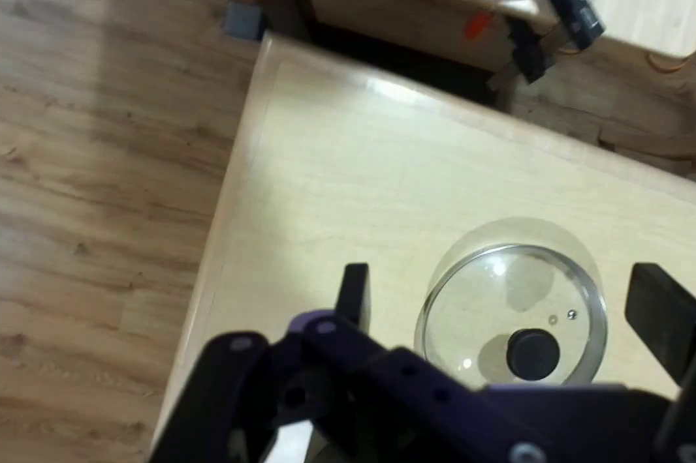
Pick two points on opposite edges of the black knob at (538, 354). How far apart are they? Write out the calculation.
Physical size ~ 5.3 cm
Endpoints: (506, 354), (559, 354)
Size in the image = 559 - 506 = 53 px
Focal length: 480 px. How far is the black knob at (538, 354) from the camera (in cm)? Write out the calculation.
Distance from the camera = focal length * physical size / size in the image = 480 * 5.3 / 53 = 48.0 cm
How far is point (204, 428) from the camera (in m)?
0.08
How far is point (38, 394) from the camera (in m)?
1.29
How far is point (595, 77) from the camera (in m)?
1.39
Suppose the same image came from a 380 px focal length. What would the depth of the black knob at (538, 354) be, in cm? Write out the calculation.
Distance from the camera = focal length * physical size / size in the image = 380 * 5.3 / 53 = 38.0 cm
